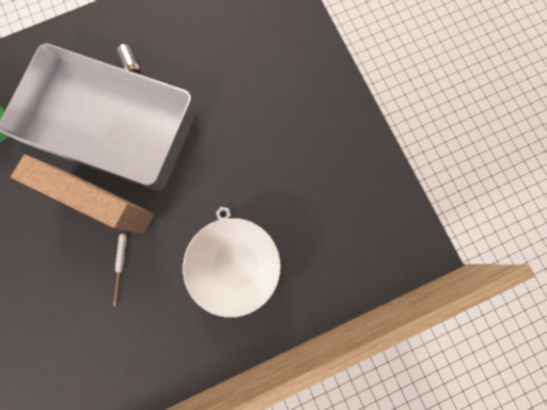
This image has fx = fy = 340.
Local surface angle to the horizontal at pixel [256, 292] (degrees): 54°
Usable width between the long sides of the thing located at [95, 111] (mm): 203 mm
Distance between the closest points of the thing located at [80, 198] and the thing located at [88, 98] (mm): 28 mm
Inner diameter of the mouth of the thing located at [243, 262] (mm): 173 mm
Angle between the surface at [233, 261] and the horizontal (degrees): 0°
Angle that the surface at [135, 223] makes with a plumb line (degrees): 0°
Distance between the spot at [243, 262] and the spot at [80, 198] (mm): 317 mm
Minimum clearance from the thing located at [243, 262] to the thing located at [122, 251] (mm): 152 mm
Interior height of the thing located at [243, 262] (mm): 75 mm
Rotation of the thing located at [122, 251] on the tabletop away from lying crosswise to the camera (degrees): 87°
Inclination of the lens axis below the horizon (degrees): 81°
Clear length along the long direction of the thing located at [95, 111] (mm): 337 mm
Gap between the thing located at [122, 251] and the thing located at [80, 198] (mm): 16 mm
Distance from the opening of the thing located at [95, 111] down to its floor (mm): 57 mm
